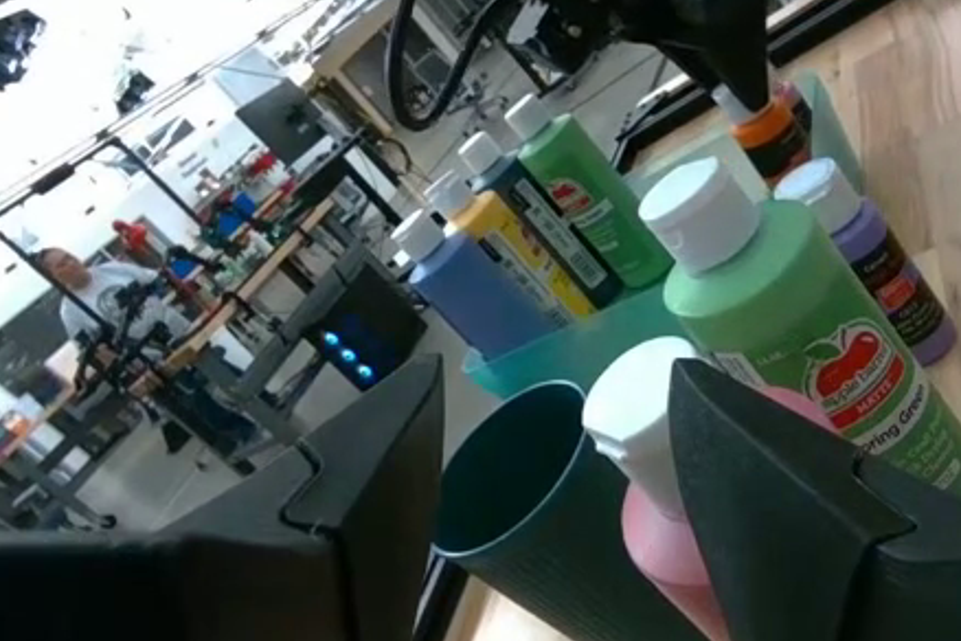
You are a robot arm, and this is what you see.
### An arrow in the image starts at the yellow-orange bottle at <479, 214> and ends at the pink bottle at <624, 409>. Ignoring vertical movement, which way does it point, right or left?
Right.

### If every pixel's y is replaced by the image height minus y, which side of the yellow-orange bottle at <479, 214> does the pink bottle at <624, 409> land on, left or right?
Right.

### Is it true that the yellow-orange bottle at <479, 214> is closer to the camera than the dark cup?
No.

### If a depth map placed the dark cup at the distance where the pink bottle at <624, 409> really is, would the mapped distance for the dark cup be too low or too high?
Too low.

